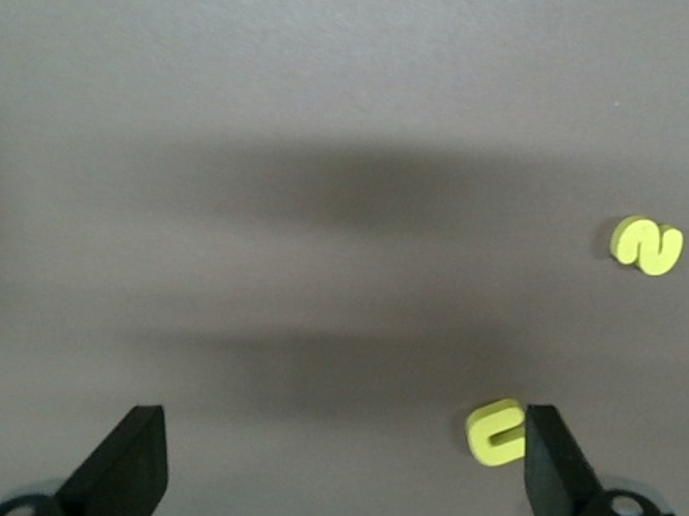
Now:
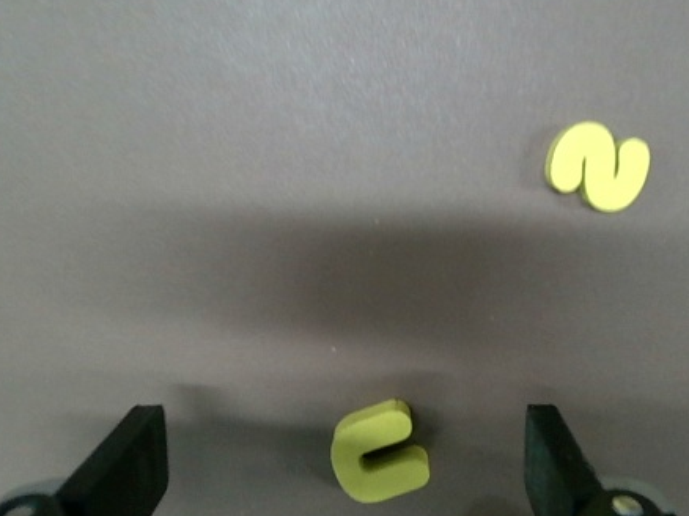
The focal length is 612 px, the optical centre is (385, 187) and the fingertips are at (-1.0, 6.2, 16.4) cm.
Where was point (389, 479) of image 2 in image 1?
[506, 450]
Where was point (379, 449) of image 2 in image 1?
[497, 430]
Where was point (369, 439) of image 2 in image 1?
[493, 426]
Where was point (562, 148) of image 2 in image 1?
[625, 236]
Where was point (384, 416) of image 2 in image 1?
[504, 411]
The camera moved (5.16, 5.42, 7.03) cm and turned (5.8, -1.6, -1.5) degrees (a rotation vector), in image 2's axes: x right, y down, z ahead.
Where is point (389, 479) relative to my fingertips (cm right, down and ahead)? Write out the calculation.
Same point in image 1: (506, 450)
Lens distortion: small
Corrected for the turn = (506, 450) rotated by (-5.8, 1.6, 1.5) degrees = (522, 532)
Disparity in x = 522 - 389 = 133 px
Pixels from centre = 522 - 385 = 137 px
Depth = (focal length * move right - pixels from centre * move ahead) / disparity = (612 * 5.16 - 137 * 7.03) / 133 = (3157.92 - 963.11) / 133 = 2194.81 / 133 = 16.5 cm
Right of the camera = (x - centre x) * depth / focal length = (389 - 385) * 16.5 / 612 = 0.1 cm
Down from the camera = (y - centre y) * depth / focal length = (479 - 187) * 16.5 / 612 = 7.9 cm
From the fingertips = (right, down, depth) - fingertips = (0.1, 7.9, 16.5) - (-1.0, 6.2, 16.4) = (1.1, 1.7, 0.1) cm
Is that point where the fingertips would close? maybe
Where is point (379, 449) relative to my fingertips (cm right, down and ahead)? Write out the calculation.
Same point in image 1: (497, 430)
Lens distortion: small
Corrected for the turn = (497, 430) rotated by (-5.8, 1.6, 1.5) degrees = (513, 510)
Disparity in x = 513 - 379 = 134 px
Pixels from centre = 513 - 385 = 128 px
Depth = (focal length * move right - pixels from centre * move ahead) / disparity = (612 * 5.16 - 128 * 7.03) / 134 = (3157.92 - 899.84) / 134 = 2258.08 / 134 = 16.9 cm
Right of the camera = (x - centre x) * depth / focal length = (379 - 385) * 16.9 / 612 = -0.2 cm
Down from the camera = (y - centre y) * depth / focal length = (449 - 187) * 16.9 / 612 = 7.2 cm
From the fingertips = (right, down, depth) - fingertips = (-0.2, 7.2, 16.9) - (-1.0, 6.2, 16.4) = (0.8, 1.0, 0.5) cm
Is that point where the fingertips would close? maybe
